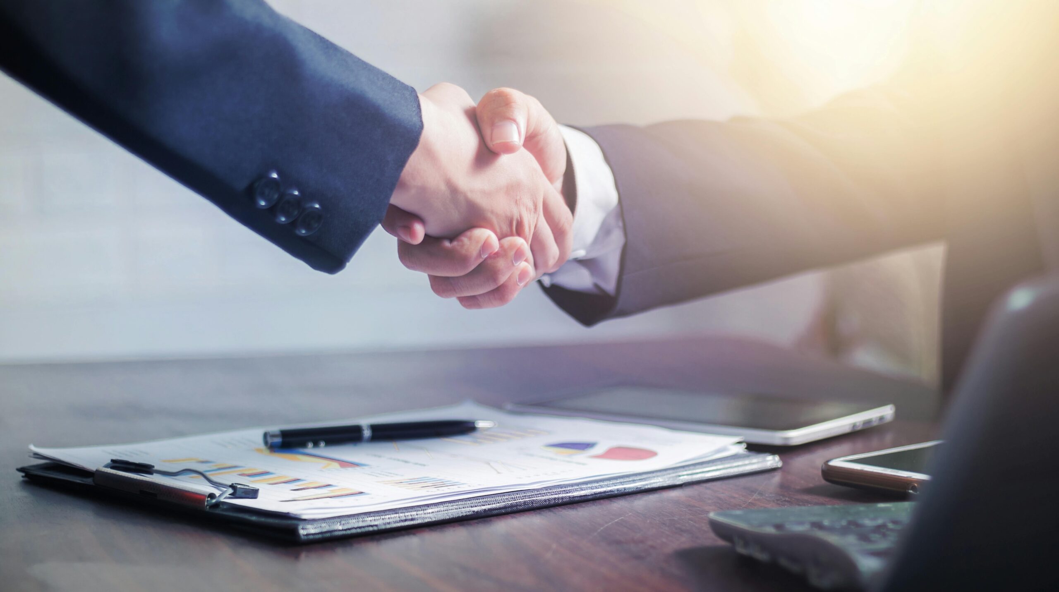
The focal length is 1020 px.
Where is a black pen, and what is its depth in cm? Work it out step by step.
Position in the image: (369, 432)
Edges: (265, 441), (494, 424)
Span in pixels = √((494 − 265)² + (441 − 424)²) = 230 px
Actual span ≈ 13.8 cm
Depth = focal length × actual span / span in pixels = 1020 × 13.8 / 230 = 61.2 cm
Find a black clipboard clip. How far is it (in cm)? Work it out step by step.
Position in the image: (166, 490)
Edges: (94, 473), (255, 497)
Span in pixels = √((255 − 94)² + (497 − 473)²) = 163 px
Actual span ≈ 7.9 cm
Depth = focal length × actual span / span in pixels = 1020 × 7.9 / 163 = 49.4 cm
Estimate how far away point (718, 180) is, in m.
0.907
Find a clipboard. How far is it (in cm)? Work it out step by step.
Position in the image: (384, 519)
Edges: (23, 477), (775, 466)
Span in pixels = √((775 − 23)² + (477 − 466)²) = 752 px
Actual span ≈ 36.0 cm
Depth = focal length × actual span / span in pixels = 1020 × 36.0 / 752 = 48.8 cm
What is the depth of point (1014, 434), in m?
0.319
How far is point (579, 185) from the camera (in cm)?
82.6
